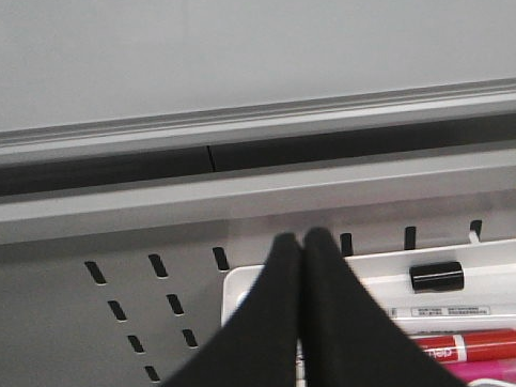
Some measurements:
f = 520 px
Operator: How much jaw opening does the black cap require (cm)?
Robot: Roughly 1.7 centimetres
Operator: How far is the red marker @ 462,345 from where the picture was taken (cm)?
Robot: Roughly 28.8 centimetres
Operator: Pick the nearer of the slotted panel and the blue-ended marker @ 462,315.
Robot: The blue-ended marker
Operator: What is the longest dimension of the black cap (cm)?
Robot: Roughly 3.2 centimetres
